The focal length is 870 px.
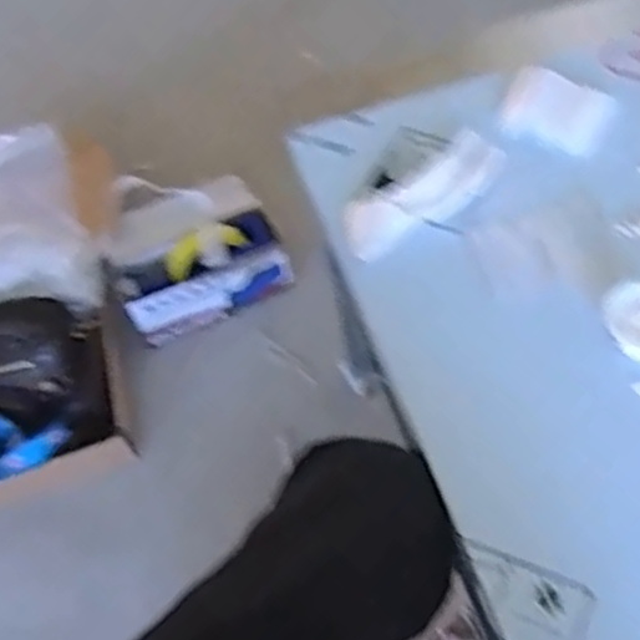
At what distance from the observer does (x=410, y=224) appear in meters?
0.660

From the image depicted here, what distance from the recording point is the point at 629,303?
583mm

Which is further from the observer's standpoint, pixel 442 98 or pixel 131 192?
pixel 131 192

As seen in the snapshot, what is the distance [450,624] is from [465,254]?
45.9 cm

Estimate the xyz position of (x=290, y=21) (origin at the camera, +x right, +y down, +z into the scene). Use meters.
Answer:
(-0.054, -0.574, 1.670)

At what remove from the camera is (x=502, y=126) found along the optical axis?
27.90 inches

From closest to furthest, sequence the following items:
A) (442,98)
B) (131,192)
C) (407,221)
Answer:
(407,221) < (442,98) < (131,192)

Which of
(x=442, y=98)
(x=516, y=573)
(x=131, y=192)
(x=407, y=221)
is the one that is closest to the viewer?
(x=516, y=573)

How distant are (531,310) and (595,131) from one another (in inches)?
7.07

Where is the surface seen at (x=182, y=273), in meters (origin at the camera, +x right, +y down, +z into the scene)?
(-0.171, -0.060, 1.131)

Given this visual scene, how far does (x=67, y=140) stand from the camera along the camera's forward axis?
4.533ft

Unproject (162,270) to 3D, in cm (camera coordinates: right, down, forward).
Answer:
(-19.9, -6.4, 114.9)

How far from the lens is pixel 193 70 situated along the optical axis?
5.454 ft

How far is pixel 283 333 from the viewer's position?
46.15 inches

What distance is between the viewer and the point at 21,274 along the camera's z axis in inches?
43.31

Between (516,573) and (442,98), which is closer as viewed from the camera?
(516,573)

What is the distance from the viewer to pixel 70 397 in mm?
1065

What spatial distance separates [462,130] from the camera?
2.316ft

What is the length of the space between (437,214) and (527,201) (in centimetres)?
7.2

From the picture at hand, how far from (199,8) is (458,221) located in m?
1.202

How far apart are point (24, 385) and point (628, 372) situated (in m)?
0.728

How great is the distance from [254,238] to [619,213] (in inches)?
23.07

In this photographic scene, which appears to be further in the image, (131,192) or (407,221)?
(131,192)
